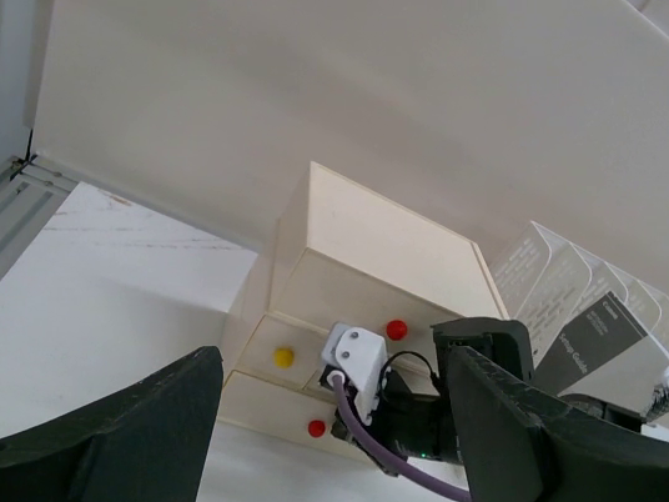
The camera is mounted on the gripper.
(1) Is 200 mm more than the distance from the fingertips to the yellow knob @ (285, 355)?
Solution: No
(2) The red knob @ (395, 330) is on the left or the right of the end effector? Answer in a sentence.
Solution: To bring the tool in line with the red knob @ (395, 330), nudge it right.
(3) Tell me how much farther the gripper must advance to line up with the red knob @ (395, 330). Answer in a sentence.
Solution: Along the gripper's pointing direction, the red knob @ (395, 330) lies ahead of the fingertips by 17.8 cm.
